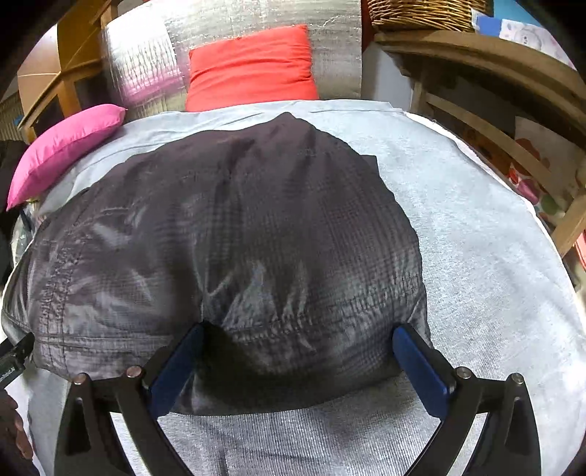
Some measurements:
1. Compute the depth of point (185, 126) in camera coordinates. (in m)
0.394
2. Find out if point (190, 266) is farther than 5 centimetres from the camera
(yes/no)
Yes
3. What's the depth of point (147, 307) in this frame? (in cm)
9.6
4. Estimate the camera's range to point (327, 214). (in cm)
12.1
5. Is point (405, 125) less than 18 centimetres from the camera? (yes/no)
No
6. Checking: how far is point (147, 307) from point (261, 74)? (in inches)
23.1
